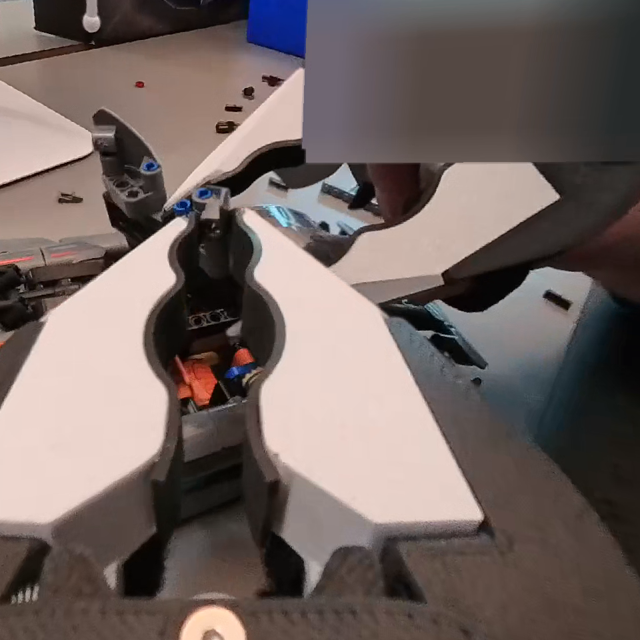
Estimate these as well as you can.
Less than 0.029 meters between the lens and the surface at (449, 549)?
no
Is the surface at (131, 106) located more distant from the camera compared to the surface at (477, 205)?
yes
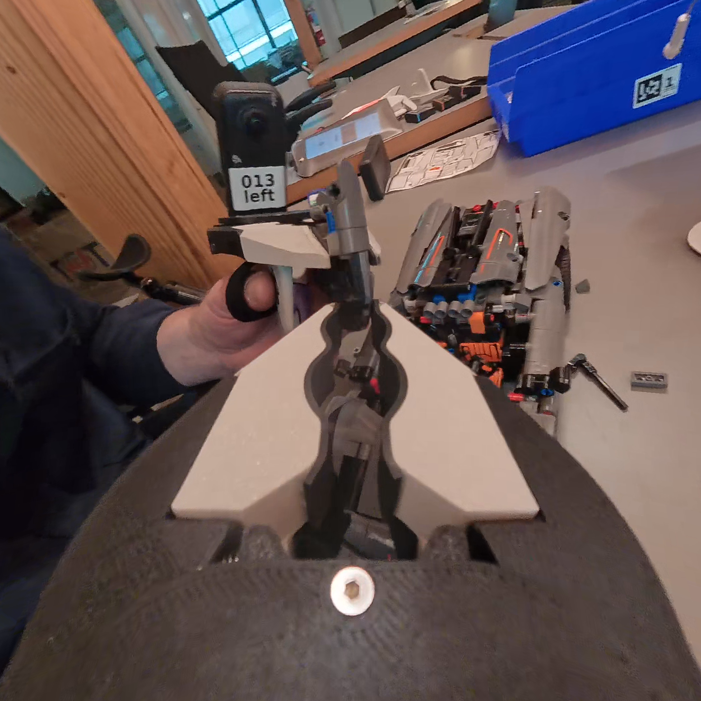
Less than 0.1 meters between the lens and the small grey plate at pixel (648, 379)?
no
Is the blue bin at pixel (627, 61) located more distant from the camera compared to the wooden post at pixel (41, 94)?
no
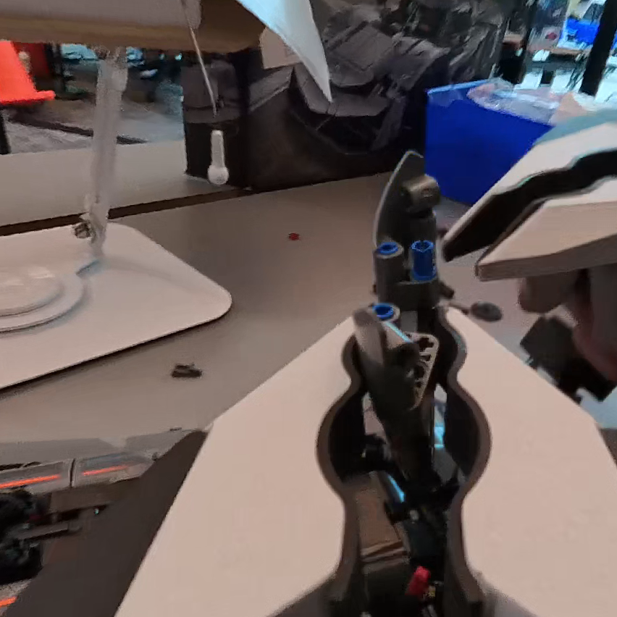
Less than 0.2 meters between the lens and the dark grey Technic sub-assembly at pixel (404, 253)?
yes
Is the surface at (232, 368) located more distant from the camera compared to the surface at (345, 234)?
no
